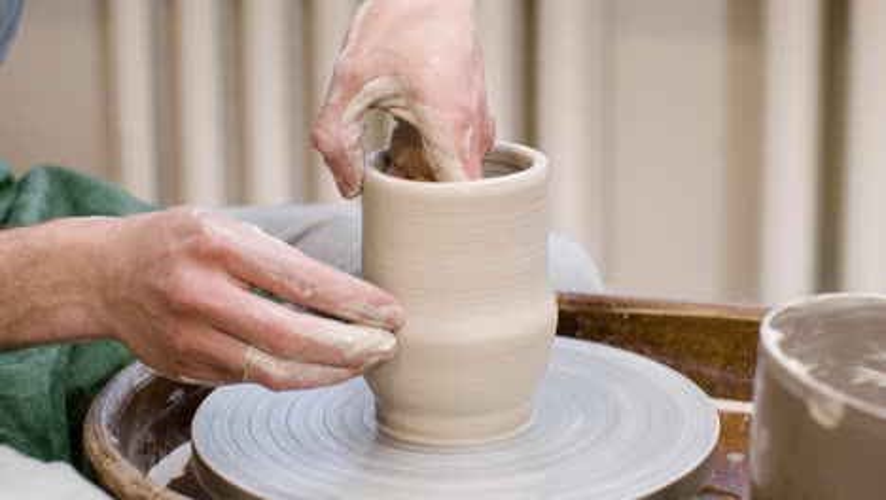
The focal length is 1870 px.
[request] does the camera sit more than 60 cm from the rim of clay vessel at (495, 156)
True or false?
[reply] True.
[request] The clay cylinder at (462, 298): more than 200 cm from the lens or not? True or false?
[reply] False.
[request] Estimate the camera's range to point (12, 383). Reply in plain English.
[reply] The camera is 109.2 cm from point (12, 383).
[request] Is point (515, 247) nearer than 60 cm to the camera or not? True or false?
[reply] False.
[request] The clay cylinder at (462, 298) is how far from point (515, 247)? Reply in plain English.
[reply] Approximately 3.9 cm.
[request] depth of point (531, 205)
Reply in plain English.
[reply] Approximately 99.6 cm.
